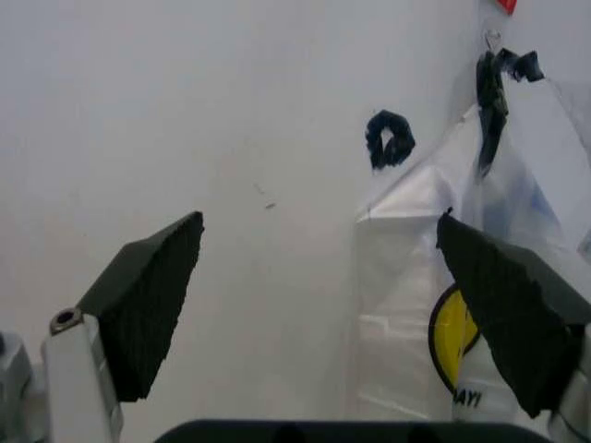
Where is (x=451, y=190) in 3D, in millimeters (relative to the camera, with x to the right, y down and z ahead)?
(170, -29, 325)

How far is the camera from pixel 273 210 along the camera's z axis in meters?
0.346

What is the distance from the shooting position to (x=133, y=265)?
8.7 cm

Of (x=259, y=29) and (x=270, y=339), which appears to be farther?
(x=270, y=339)

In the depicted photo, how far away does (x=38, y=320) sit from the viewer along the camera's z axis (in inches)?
12.62

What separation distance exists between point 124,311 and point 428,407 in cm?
31.5

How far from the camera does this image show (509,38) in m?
0.364

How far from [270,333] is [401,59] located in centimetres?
28.9

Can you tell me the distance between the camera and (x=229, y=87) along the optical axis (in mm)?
322

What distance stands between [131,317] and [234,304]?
0.280 meters

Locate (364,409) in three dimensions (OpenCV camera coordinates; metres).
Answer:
(0.078, 0.157, 0.341)

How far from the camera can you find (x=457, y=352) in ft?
0.995

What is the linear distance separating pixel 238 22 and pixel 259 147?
0.100 m

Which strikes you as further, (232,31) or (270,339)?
(270,339)

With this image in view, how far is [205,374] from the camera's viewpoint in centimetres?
35.7

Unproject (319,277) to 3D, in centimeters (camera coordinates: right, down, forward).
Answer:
(3.0, 4.7, 36.4)

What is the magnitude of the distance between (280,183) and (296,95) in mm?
76

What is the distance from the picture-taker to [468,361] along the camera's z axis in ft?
1.293

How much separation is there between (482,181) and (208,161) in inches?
12.86

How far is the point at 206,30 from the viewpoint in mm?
311
